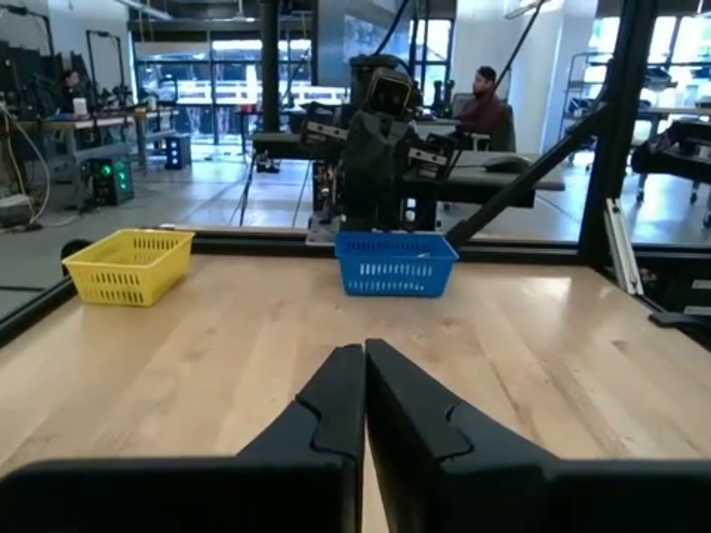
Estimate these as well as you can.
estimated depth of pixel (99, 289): 546 millimeters
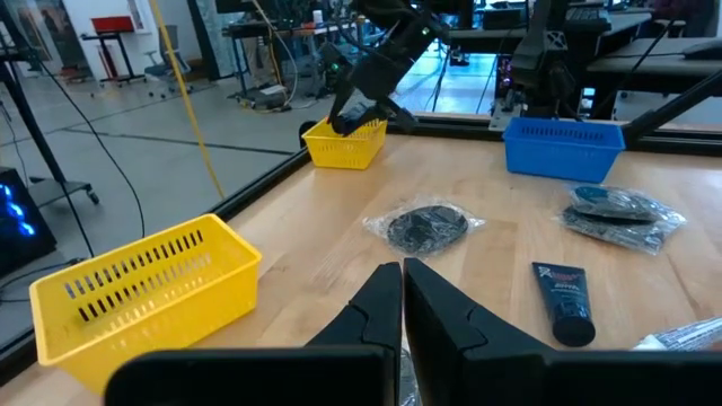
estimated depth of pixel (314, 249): 405 millimeters
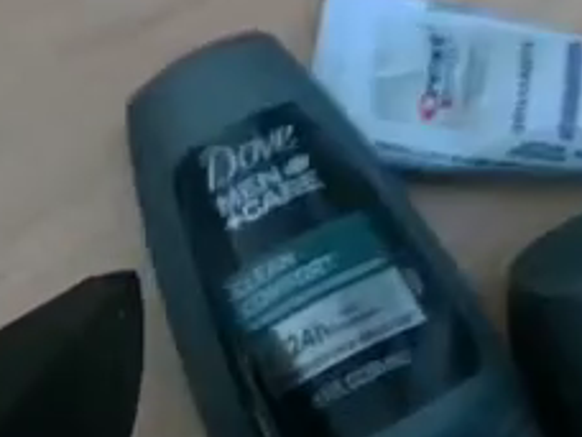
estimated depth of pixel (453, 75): 130 millimeters
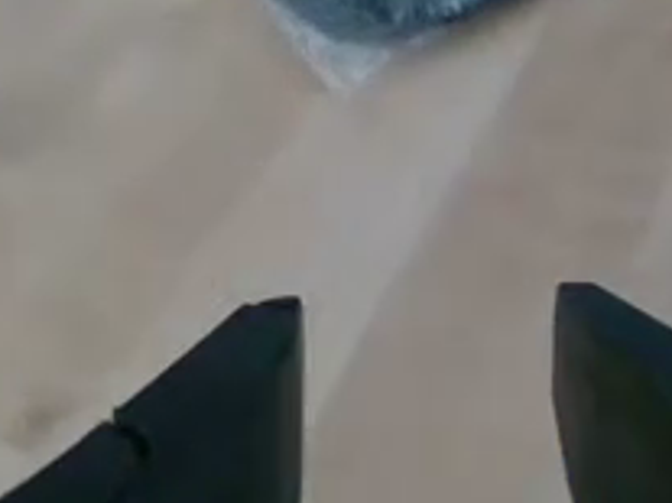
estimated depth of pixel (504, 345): 228 millimeters
